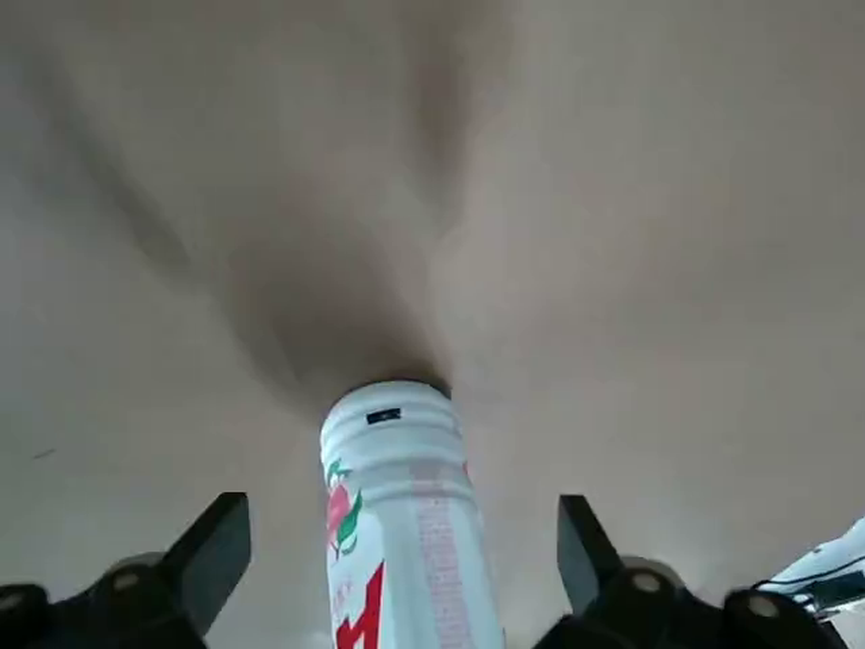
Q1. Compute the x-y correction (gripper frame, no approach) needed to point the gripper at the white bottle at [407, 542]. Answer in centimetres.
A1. 0.2 centimetres to the left; 2.7 centimetres down

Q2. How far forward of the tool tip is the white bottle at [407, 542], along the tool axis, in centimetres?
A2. around 2.5 centimetres

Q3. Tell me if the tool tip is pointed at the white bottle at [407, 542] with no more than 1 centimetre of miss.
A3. no

